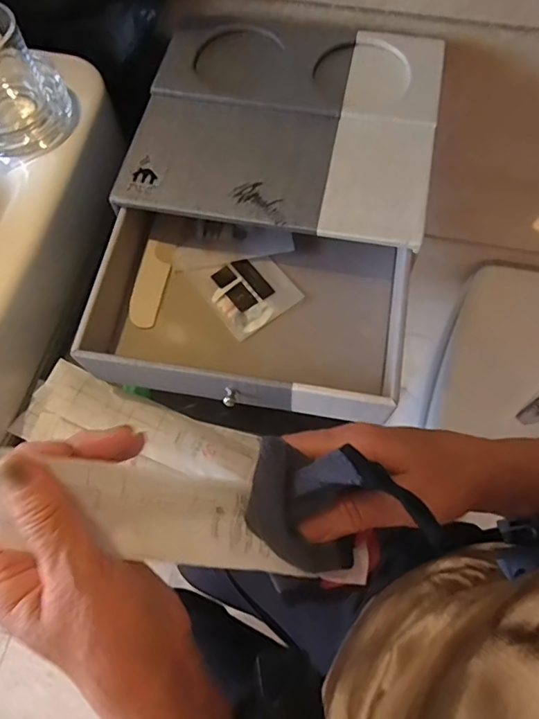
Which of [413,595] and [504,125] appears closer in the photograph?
[413,595]

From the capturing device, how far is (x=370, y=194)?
388 mm

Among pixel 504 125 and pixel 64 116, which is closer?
pixel 64 116

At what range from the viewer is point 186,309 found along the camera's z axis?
16.68 inches

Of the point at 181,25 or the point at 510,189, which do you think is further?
the point at 510,189

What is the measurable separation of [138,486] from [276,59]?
38.8cm

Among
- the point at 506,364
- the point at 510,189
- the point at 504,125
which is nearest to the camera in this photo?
the point at 504,125

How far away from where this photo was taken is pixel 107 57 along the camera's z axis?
51.8 centimetres

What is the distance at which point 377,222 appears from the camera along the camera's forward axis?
378 millimetres

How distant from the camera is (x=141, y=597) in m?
0.219

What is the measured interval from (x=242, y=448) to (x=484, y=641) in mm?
241

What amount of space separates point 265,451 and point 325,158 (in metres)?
0.262

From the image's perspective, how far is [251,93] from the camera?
427 mm

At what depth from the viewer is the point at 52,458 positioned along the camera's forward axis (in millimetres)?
235

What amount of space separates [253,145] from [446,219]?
1.236 feet

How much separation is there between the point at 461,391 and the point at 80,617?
0.634 metres

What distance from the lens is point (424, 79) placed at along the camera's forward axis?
427mm

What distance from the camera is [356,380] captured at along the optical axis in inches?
15.35

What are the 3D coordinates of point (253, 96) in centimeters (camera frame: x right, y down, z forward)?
(-1.4, -22.6, 42.6)

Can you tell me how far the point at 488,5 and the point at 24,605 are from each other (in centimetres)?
54.9

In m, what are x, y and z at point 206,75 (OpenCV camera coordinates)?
(-0.056, -0.251, 0.437)

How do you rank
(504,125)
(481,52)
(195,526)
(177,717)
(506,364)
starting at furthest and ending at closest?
1. (506,364)
2. (504,125)
3. (481,52)
4. (195,526)
5. (177,717)

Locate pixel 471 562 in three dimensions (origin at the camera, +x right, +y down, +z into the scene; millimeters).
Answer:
(171, 171, 418)
